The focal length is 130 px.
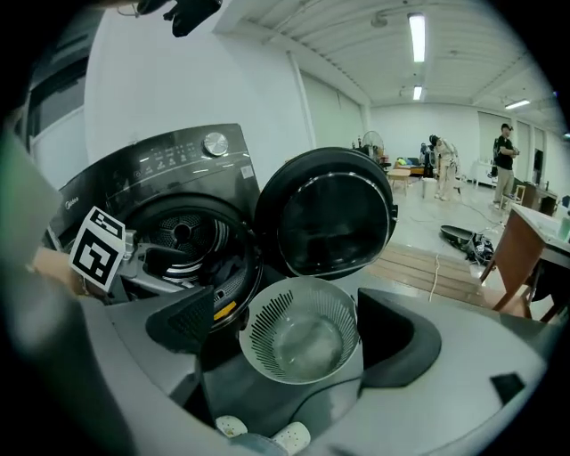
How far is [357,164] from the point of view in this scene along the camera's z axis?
30.2cm

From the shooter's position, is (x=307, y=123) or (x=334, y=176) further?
(x=307, y=123)

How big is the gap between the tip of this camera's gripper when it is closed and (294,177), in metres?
0.27

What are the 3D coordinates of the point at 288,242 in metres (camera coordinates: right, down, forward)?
(0.008, 0.048, 0.372)

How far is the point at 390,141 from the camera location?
11.352 feet

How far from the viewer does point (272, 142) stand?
1.32 meters

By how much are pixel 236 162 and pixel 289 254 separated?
305 millimetres

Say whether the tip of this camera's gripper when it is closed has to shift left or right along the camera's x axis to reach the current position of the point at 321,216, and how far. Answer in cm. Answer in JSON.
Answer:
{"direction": "right", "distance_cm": 10.3}

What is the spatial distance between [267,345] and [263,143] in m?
1.57

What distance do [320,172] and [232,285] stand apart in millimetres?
476

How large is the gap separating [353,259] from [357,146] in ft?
9.94

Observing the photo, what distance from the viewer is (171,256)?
0.22 metres

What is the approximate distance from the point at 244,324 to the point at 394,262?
1074mm

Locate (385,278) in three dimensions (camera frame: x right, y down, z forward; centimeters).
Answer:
(59.8, 31.6, 66.2)

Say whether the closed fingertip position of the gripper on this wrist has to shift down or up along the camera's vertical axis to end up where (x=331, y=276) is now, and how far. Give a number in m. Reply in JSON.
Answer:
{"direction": "down", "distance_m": 0.133}

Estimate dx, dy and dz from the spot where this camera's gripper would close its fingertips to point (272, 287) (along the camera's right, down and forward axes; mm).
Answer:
(-38, 173, 357)

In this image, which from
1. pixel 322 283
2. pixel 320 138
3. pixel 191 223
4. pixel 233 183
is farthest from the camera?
pixel 320 138

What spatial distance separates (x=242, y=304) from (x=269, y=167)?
1.30 m

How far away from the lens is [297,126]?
1.52 meters

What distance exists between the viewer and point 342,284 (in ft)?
2.33

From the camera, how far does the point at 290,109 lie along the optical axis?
1.40m

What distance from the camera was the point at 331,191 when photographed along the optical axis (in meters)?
0.32

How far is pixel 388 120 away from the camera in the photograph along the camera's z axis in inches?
122.13

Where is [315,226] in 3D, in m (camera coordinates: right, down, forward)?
(0.084, 0.003, 0.365)

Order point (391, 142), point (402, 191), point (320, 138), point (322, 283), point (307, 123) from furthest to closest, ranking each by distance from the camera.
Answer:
point (391, 142) → point (402, 191) → point (320, 138) → point (307, 123) → point (322, 283)

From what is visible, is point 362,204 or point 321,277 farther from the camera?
point 321,277

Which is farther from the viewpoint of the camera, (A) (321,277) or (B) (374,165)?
(A) (321,277)
